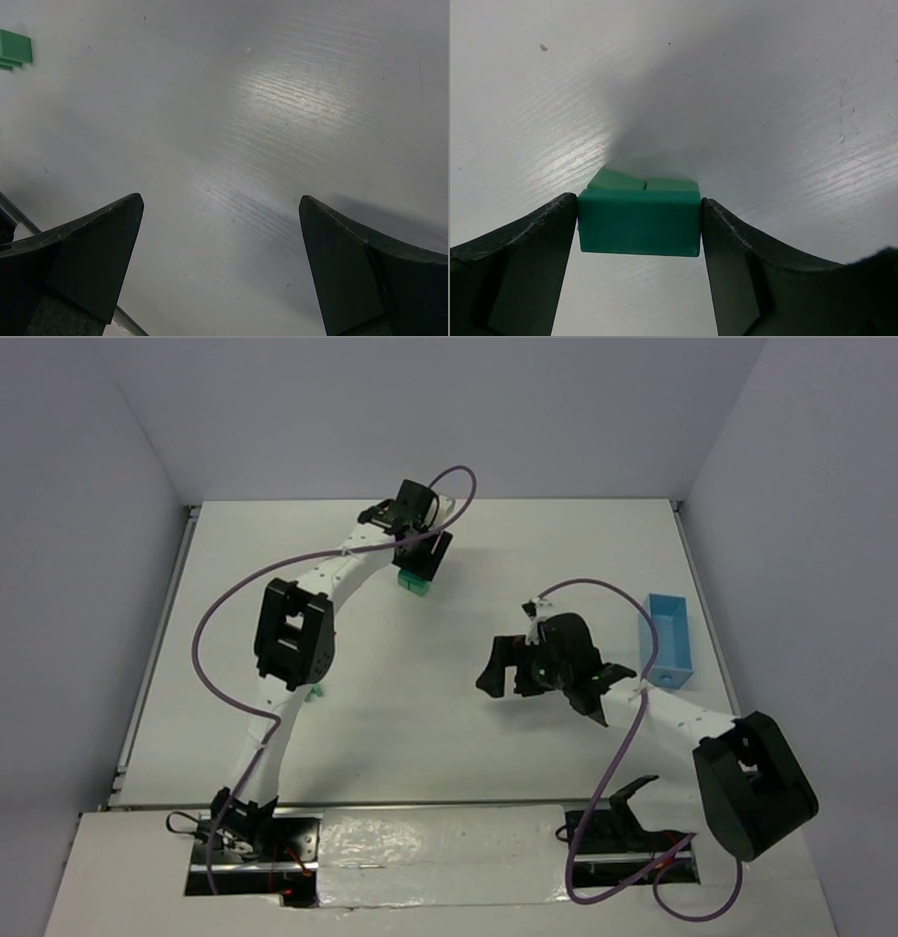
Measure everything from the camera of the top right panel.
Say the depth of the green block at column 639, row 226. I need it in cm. 14.4 cm
